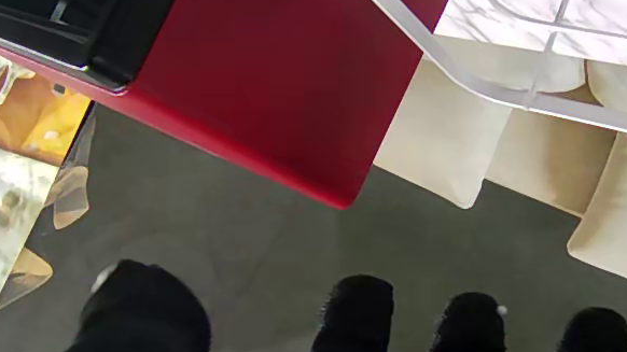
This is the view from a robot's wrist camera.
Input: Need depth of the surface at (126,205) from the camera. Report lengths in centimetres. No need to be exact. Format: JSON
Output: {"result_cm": 95}
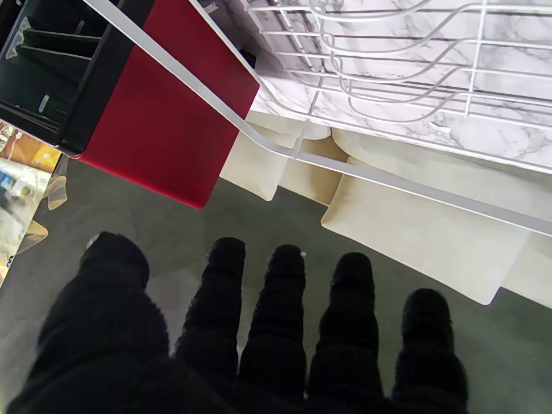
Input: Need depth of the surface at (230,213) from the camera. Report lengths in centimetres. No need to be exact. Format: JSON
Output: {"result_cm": 70}
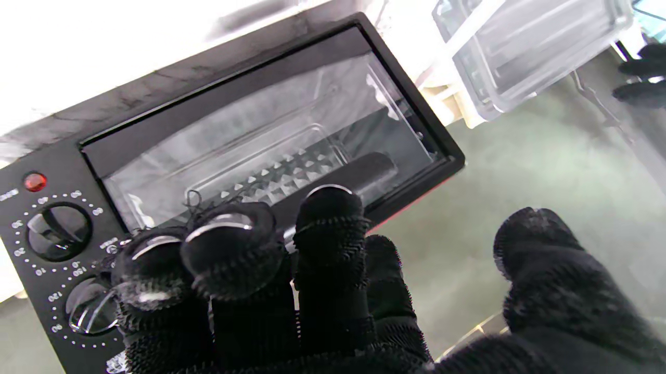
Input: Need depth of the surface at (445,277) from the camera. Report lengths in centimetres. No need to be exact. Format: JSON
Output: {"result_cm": 69}
